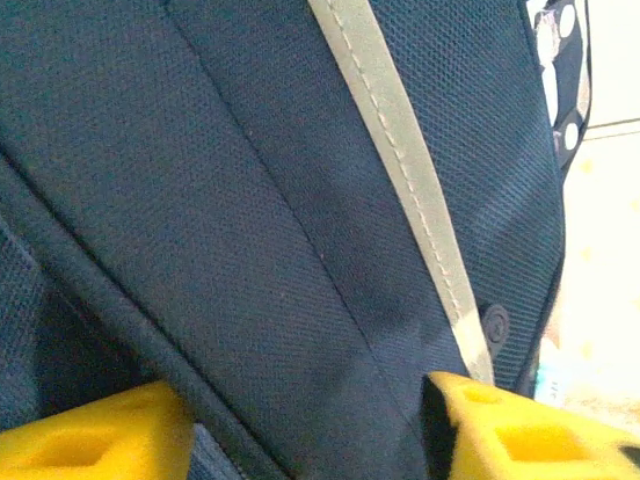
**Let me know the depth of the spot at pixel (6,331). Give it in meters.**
around 0.071 meters

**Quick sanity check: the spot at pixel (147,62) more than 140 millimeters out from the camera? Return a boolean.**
false

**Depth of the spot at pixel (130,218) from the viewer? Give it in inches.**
around 2.6 inches

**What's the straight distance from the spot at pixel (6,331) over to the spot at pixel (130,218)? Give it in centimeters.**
around 2.8 centimeters

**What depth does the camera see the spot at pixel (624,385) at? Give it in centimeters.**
around 61.4 centimeters

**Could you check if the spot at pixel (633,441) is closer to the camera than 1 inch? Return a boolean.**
false

